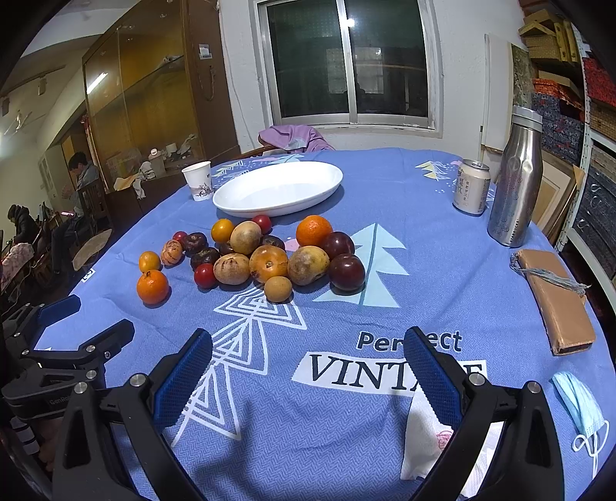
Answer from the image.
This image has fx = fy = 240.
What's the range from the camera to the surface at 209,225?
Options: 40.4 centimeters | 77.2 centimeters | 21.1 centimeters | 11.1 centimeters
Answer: 40.4 centimeters
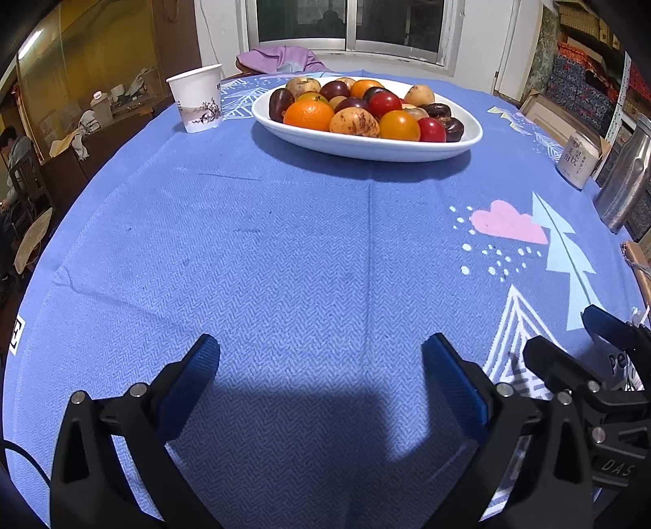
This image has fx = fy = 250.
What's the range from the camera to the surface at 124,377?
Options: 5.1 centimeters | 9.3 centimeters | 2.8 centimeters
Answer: 9.3 centimeters
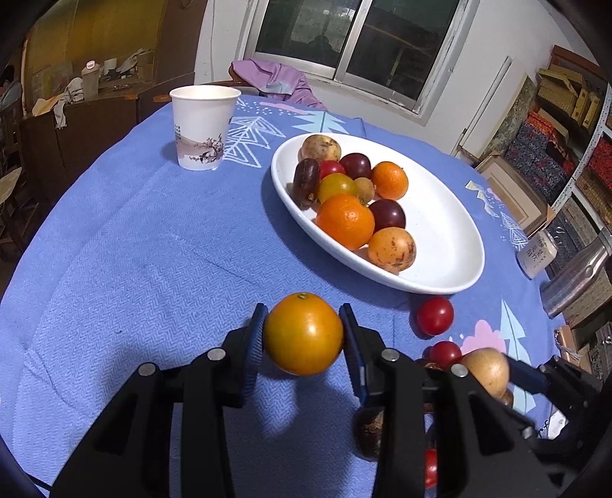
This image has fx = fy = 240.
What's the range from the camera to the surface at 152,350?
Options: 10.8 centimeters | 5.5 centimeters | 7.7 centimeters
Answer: 10.8 centimeters
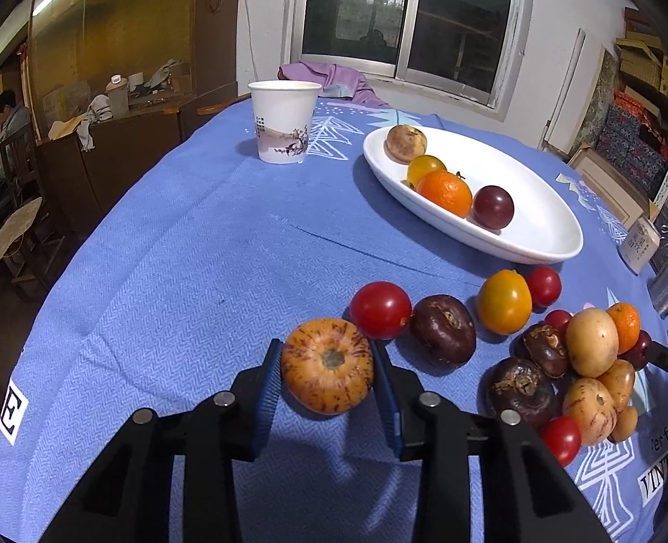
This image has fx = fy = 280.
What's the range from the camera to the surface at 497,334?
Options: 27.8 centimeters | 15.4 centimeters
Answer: 15.4 centimeters
